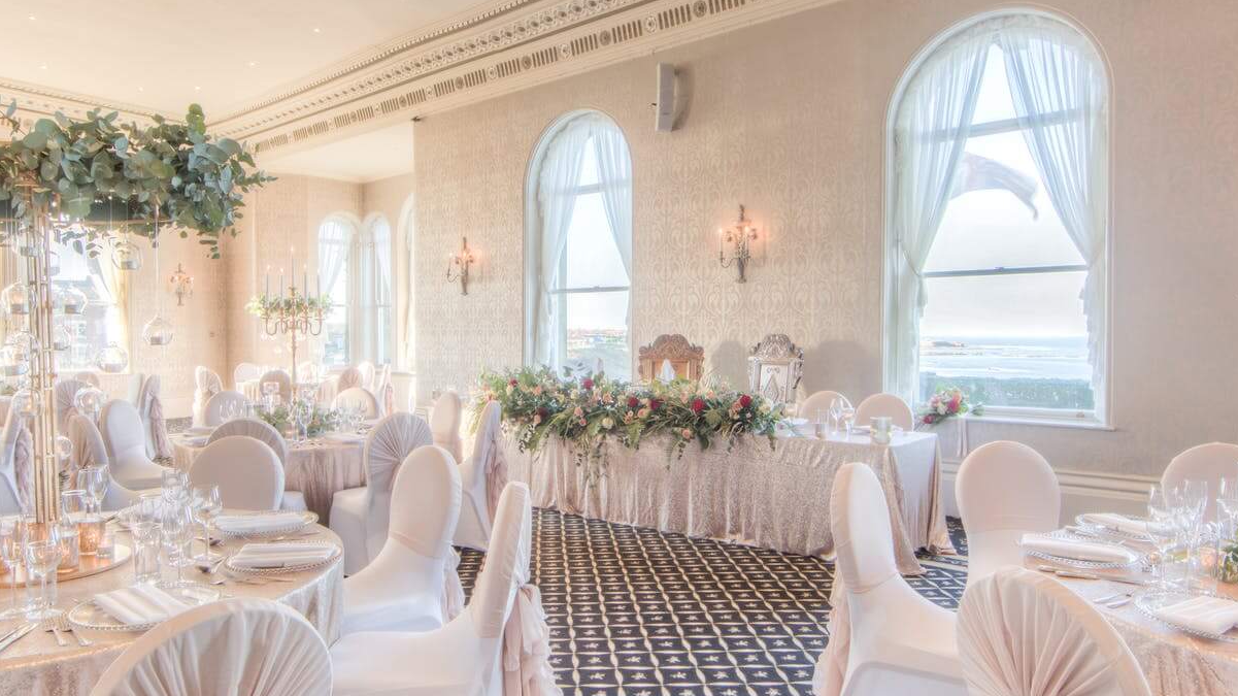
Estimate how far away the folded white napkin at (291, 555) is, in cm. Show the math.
Endpoints: (229, 557), (340, 553)
Actual span ≈ 32.4 cm
Span in pixels = √((340 − 229)² + (557 − 553)²) = 111 px
Focal length ≈ 890 px
Distance from the camera = focal length × actual span ÷ span in pixels = 890 × 32.4 ÷ 111 = 259.8 cm
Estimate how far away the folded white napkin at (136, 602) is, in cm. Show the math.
Endpoints: (91, 600), (192, 607)
Actual span ≈ 24.1 cm
Span in pixels = √((192 − 91)² + (607 − 600)²) = 101 px
Distance from the camera = focal length × actual span ÷ span in pixels = 890 × 24.1 ÷ 101 = 212.4 cm
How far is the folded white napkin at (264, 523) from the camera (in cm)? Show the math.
Endpoints: (213, 522), (315, 521)
Actual span ≈ 34.4 cm
Span in pixels = √((315 − 213)² + (522 − 521)²) = 102 px
Distance from the camera = focal length × actual span ÷ span in pixels = 890 × 34.4 ÷ 102 = 300.2 cm
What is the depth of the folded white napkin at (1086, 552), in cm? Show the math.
Endpoints: (1019, 542), (1139, 557)
Actual span ≈ 36.0 cm
Span in pixels = √((1139 − 1019)² + (557 − 542)²) = 121 px
Distance from the camera = focal length × actual span ÷ span in pixels = 890 × 36.0 ÷ 121 = 264.8 cm
